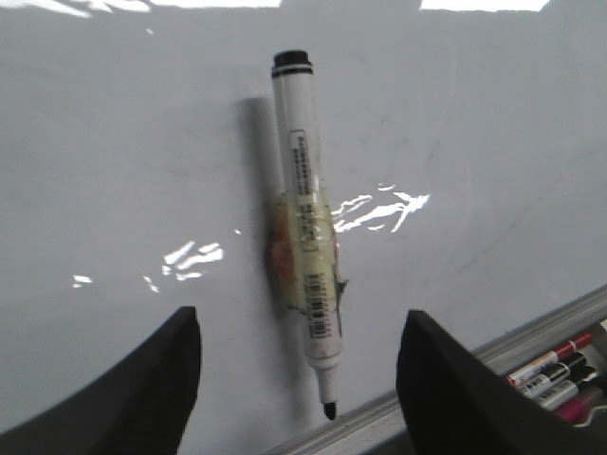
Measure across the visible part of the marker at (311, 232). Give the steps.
True size ~ 13.1 cm
Edges: (298, 51), (325, 415)
Size in pixels = sqrt((325 - 298)**2 + (415 - 51)**2) = 365 px
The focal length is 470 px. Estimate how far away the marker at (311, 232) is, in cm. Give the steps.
Distance from the camera = focal length * true size / size in pixels = 470 * 13.1 / 365 = 16.9 cm
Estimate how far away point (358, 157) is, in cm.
20.8
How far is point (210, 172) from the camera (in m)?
0.17
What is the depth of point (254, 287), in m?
0.18
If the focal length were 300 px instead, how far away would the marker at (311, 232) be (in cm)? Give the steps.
Distance from the camera = focal length * true size / size in pixels = 300 * 13.1 / 365 = 10.8 cm
